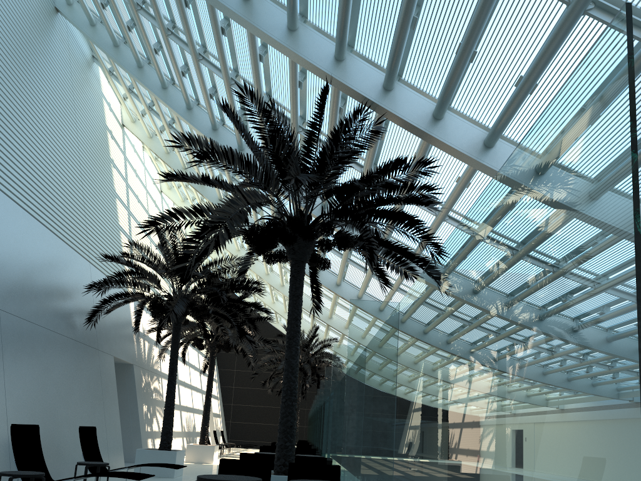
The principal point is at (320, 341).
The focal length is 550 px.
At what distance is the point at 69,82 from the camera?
16.2 metres

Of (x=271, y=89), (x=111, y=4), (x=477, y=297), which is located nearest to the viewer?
(x=477, y=297)

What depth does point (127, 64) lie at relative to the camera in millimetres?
15624

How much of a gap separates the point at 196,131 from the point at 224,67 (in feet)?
13.0

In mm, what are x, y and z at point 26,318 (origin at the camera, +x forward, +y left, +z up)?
(11156, 6008, 483)

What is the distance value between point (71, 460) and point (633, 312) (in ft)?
42.0

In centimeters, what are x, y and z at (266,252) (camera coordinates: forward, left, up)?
(903, 89, 149)

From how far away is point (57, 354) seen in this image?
487 inches

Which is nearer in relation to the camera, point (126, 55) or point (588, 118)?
point (588, 118)

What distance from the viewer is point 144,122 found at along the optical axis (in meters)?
20.7

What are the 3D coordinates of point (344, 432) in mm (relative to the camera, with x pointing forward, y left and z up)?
(5318, -235, -880)

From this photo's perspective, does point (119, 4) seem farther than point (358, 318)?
Yes

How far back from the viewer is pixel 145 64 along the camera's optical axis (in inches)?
616

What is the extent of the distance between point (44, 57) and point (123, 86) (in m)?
4.33

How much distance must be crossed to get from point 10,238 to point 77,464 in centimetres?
481

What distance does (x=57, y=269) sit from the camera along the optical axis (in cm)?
1310

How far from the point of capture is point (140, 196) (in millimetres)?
23058

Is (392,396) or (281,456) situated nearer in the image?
(392,396)

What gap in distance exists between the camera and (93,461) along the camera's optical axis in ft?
36.6

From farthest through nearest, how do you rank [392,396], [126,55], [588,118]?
1. [126,55]
2. [392,396]
3. [588,118]

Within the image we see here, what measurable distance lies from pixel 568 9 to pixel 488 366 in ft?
18.1

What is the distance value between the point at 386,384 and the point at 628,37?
3.99 m

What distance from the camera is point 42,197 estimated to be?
42.2 feet
